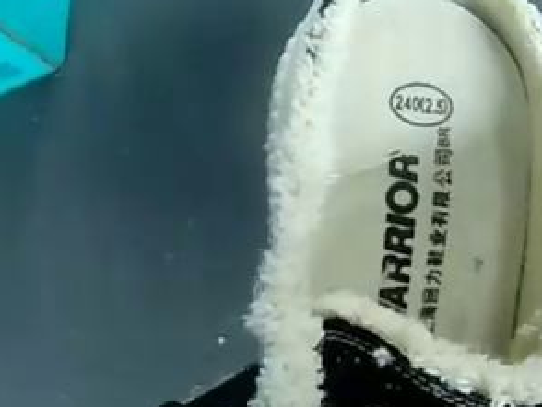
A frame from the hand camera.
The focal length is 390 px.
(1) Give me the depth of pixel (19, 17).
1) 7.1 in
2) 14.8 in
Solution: 1)
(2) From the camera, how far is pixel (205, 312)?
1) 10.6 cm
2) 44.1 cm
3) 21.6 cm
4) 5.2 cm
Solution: 3)
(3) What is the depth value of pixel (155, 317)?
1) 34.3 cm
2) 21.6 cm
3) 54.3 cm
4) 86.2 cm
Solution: 2)
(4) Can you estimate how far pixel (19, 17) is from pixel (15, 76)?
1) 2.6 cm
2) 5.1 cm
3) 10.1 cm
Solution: 2)
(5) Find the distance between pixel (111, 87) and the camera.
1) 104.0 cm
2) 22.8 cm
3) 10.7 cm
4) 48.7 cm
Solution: 2)
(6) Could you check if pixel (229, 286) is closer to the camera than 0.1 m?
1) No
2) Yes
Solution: 1)
